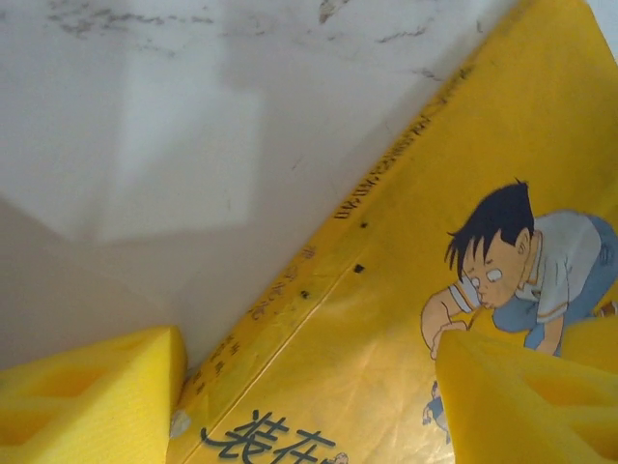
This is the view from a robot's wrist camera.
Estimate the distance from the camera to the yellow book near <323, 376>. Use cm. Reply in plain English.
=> It's 10 centimeters away.
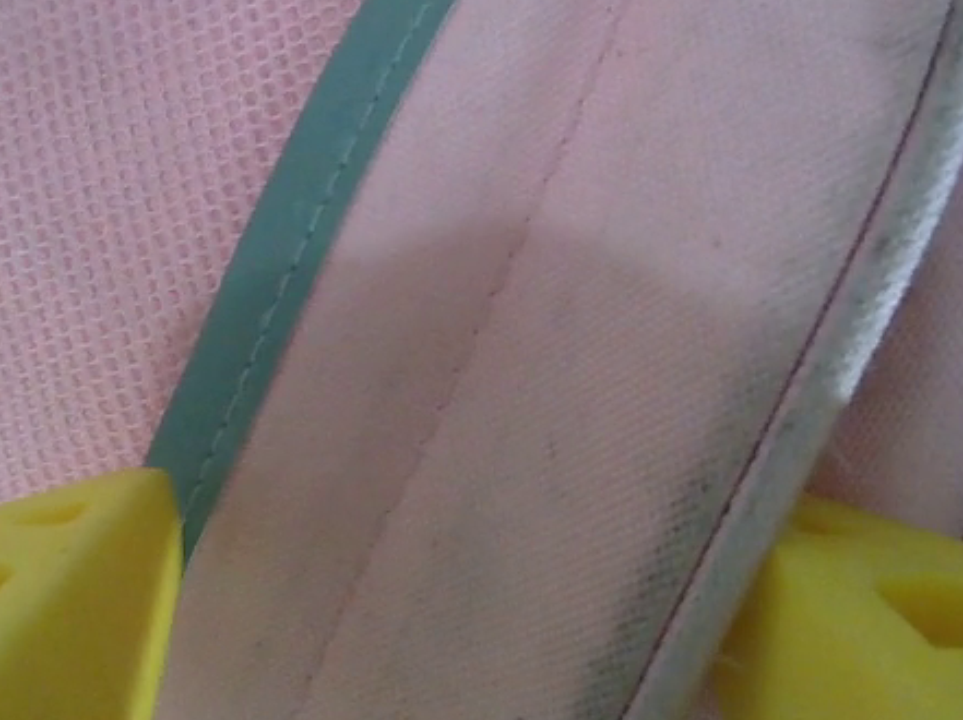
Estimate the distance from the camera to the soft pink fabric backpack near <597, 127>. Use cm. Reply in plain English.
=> It's 9 centimeters away.
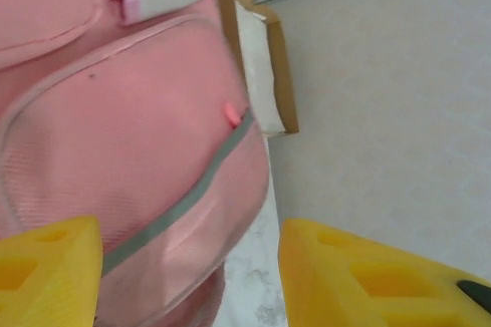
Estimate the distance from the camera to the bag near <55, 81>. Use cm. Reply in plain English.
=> It's 18 centimeters away.
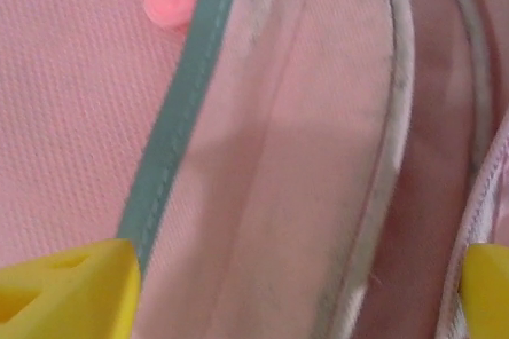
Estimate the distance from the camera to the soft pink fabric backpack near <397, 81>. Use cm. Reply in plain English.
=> It's 10 centimeters away.
